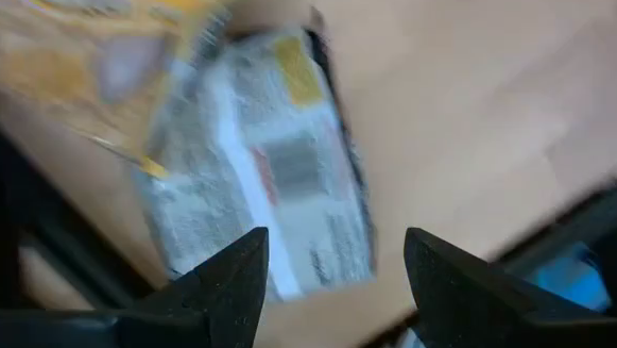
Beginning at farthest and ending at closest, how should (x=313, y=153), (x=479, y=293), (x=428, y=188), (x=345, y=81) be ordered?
(x=428, y=188)
(x=345, y=81)
(x=313, y=153)
(x=479, y=293)

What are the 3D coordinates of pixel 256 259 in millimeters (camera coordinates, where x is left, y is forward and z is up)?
(13, 86, -21)

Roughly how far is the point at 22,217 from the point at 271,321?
0.15 m

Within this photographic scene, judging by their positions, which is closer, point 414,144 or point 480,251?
point 414,144

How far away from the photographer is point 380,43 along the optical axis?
0.18m

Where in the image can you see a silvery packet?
(263, 187)

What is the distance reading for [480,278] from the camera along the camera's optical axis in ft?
0.23

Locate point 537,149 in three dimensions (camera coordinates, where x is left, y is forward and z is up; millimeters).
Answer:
(-141, 213, 15)

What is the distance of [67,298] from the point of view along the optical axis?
196mm

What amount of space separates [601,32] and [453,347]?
8.59 inches

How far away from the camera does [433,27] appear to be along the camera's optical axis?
7.33 inches

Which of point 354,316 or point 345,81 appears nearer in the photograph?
point 345,81

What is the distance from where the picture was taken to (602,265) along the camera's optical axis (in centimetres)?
23.7

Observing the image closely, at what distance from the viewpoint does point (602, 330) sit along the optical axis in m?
0.04

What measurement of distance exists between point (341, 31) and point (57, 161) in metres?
0.16

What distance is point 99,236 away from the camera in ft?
0.63

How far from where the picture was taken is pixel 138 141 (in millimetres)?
176

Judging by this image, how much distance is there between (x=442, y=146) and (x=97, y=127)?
18.9 centimetres
